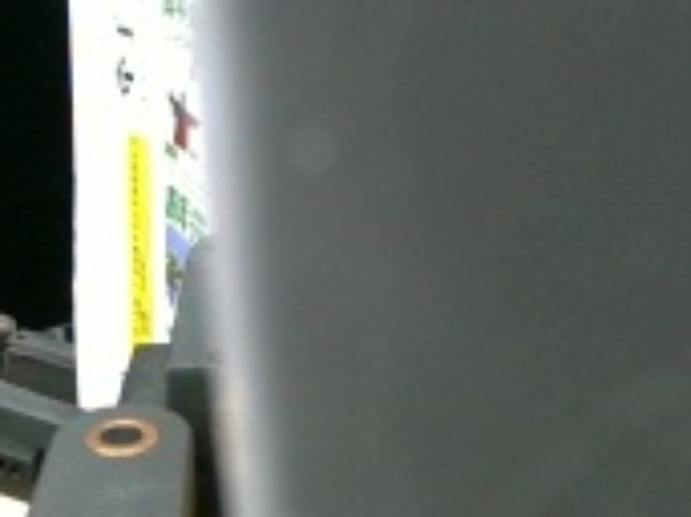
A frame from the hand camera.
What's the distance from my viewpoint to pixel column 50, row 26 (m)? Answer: Around 1.224 meters.
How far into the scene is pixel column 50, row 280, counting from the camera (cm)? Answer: 136.3 centimeters.
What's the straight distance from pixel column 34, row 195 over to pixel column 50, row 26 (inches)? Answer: I'd say 10.0 inches.
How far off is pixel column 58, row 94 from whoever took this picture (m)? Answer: The depth is 1.273 meters.
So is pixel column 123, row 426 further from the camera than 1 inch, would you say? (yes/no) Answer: yes
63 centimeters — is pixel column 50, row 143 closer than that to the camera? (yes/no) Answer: no
